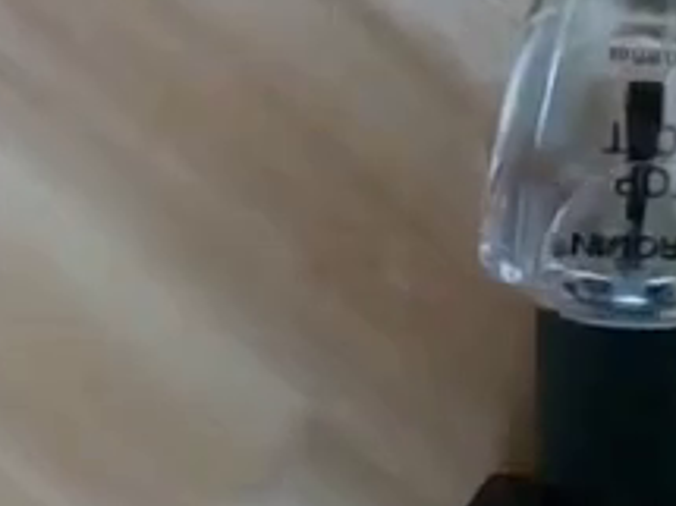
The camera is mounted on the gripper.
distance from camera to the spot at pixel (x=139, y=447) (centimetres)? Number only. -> 12.0
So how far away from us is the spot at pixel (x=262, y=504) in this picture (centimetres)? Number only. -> 11.9
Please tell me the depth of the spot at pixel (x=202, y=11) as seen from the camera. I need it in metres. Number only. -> 0.109
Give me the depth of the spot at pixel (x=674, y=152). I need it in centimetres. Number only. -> 8.1
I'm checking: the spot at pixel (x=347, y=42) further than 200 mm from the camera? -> no
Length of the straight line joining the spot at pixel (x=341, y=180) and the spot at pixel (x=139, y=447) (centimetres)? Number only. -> 3.9
